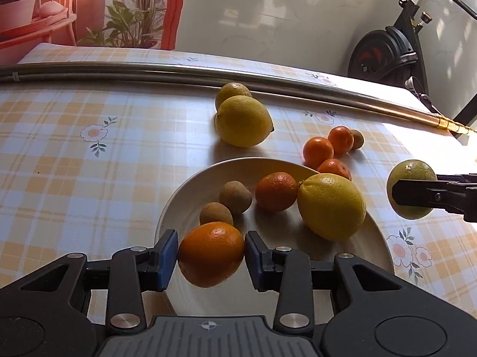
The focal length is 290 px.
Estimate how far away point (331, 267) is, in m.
0.092
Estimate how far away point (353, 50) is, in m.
1.451
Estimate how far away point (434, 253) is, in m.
0.244
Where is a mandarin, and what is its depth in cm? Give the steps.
Pixel: (276, 190)
Edge pixels: (255, 199), (298, 185)
Apparent span = √((298 - 255)² + (199 - 185)²) = 45 px
Physical span ≈ 3.9 cm
Depth = focal length × physical span / apparent span = 290 × 3.9 / 45 = 25.1 cm
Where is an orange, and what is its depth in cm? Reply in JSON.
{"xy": [210, 252], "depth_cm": 13.4}
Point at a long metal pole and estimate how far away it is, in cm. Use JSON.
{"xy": [176, 78], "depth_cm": 39.0}
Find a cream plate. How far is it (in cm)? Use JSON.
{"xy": [378, 243], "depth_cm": 21.9}
